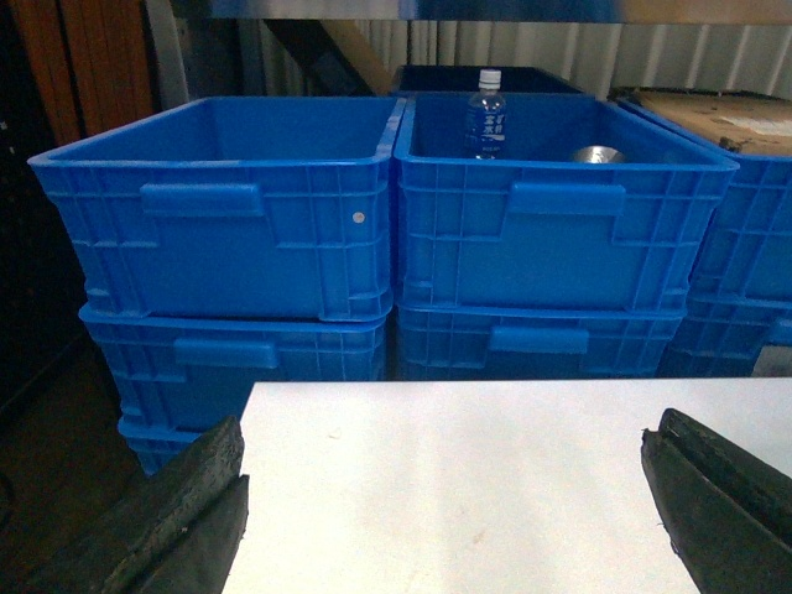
**Question:** Determine whether the crates at pixel (235, 210) is positioned to the right of the gripper in the frame. Return JSON.
**Answer:** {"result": false}

**Question:** how much further does the gripper need to advance to be level with the crates at pixel (235, 210)
In meters, please. Return JSON.
**Answer:** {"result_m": 0.335}

